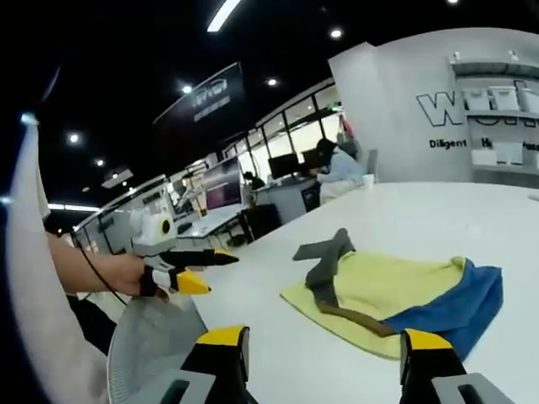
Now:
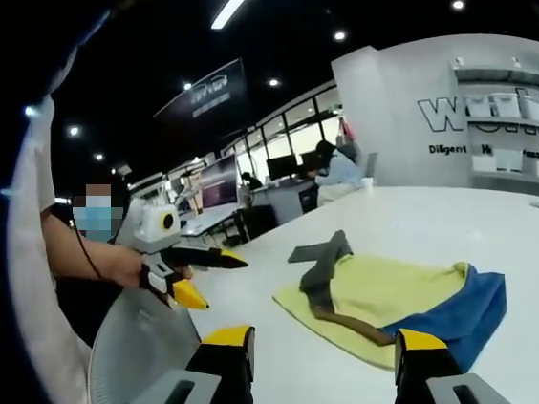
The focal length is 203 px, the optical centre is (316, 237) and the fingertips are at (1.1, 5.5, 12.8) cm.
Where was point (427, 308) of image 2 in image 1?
[426, 301]
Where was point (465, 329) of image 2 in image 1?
[462, 320]
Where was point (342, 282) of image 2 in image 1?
[345, 278]
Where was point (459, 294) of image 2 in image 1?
[456, 287]
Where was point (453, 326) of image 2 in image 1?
[450, 317]
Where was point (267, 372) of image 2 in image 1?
[276, 364]
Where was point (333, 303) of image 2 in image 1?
[337, 298]
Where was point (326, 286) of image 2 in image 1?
[330, 282]
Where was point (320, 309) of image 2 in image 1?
[325, 304]
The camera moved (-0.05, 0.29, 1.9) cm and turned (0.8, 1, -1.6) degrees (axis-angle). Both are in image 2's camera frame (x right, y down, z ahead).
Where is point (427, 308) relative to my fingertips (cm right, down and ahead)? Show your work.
Match in image 1: (426, 301)
Lens distortion: too large to triangulate
Depth by eye ≈ 26.2 cm
Right of the camera ≈ 16.9 cm
Down from the camera ≈ 10.7 cm
Offset = (right, down, depth) - fingertips = (16.9, 10.7, 26.2) - (1.1, 5.5, 12.8) = (15.8, 5.2, 13.4) cm
Between the fingers? no
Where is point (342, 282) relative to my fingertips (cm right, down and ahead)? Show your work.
Match in image 1: (345, 278)
Lens distortion: small
Without the rotation = (345, 278) rotated by (-0.8, -1, 1.6) degrees = (340, 282)
Parallax in x = 340 - 342 = -2 px, too small to triangulate
Depth by eye ≈ 38.6 cm
Right of the camera ≈ 5.0 cm
Down from the camera ≈ 8.7 cm
Offset = (right, down, depth) - fingertips = (5.0, 8.7, 38.6) - (1.1, 5.5, 12.8) = (3.9, 3.2, 25.8) cm
Between the fingers? no
